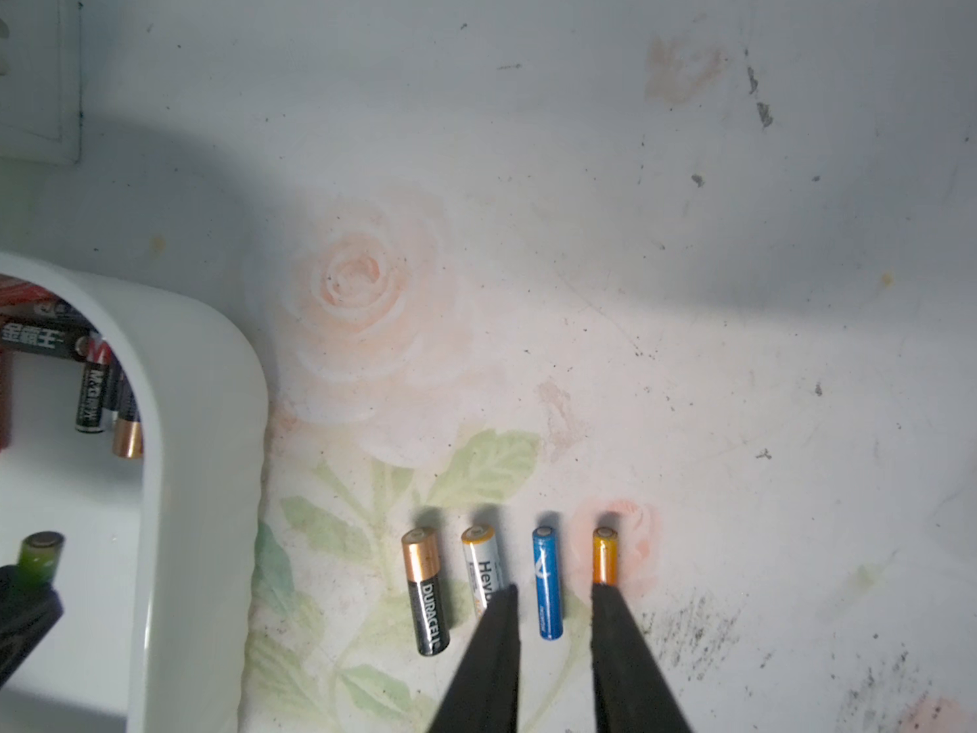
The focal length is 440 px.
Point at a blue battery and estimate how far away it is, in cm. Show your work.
Pixel: (545, 534)
Edges: (544, 526), (552, 640)
Size in pixels = √((552 − 544)² + (640 − 526)²) = 114 px
Real size ≈ 4.7 cm
Depth = focal length × real size / size in pixels = 440 × 4.7 / 114 = 18.1 cm
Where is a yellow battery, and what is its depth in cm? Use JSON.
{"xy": [606, 537], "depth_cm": 18.4}
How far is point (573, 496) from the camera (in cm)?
19.0
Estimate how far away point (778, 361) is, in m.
0.178
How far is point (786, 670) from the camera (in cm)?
19.1
